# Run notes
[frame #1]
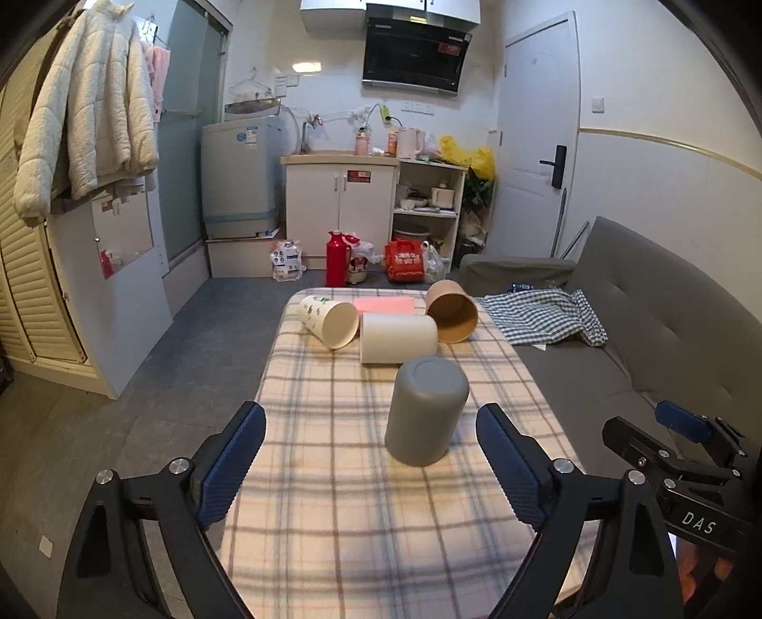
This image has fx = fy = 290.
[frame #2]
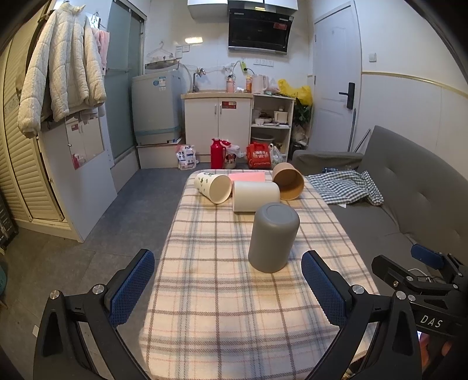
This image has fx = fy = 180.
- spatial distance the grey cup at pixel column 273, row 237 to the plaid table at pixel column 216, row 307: 131 millimeters
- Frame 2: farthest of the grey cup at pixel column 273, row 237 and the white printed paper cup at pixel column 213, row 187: the white printed paper cup
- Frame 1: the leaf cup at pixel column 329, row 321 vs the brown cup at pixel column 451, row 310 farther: the brown cup
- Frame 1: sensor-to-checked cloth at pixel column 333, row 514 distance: 227 millimeters
